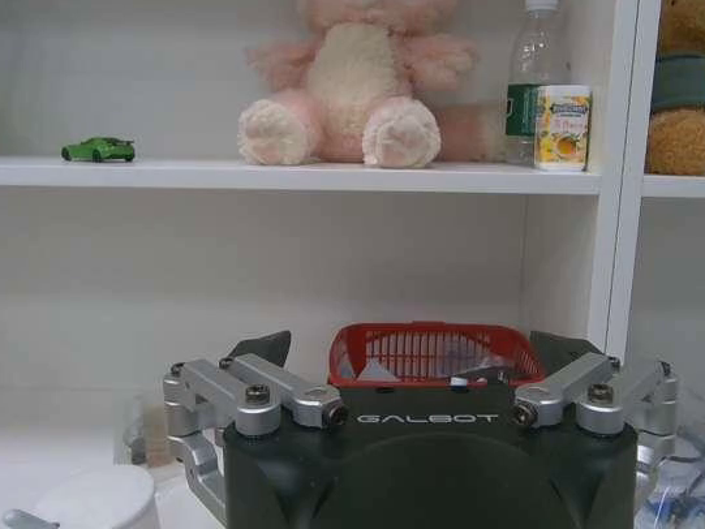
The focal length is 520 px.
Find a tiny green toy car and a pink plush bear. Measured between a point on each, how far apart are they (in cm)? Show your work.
Tiny green toy car: at (98, 150), depth ≈ 50.5 cm
Pink plush bear: at (360, 48), depth ≈ 54.9 cm
Difference across the image ≈ 28.1 cm
Depth difference = 54.9 - 50.5 = 4.4 cm
Straight-line distance = √(difference across the image² + depth difference²) = √(28.1² + 4.4²) = 28.4 cm
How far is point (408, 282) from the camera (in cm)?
72.6
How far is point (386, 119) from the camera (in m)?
0.467
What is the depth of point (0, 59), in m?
0.676
